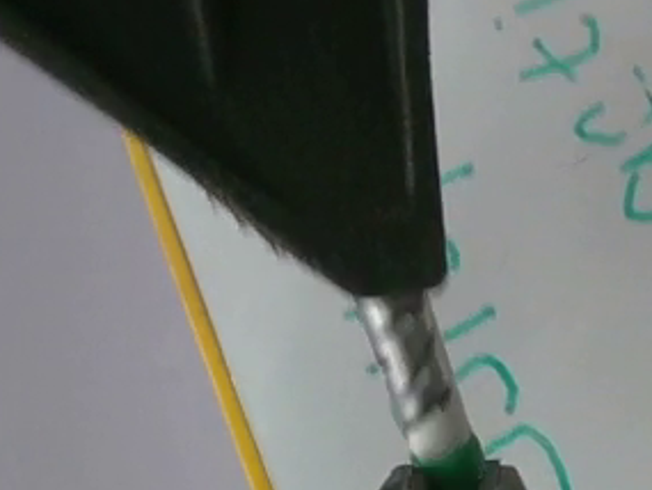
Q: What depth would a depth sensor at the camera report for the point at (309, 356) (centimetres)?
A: 31 centimeters
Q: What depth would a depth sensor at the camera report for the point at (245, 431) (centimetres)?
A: 30 centimeters
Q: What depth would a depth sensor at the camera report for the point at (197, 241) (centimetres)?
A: 33 centimeters
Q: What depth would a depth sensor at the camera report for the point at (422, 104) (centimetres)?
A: 12 centimeters
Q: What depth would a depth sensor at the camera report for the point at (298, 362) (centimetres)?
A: 31 centimeters
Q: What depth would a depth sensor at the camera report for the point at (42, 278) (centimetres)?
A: 67 centimeters
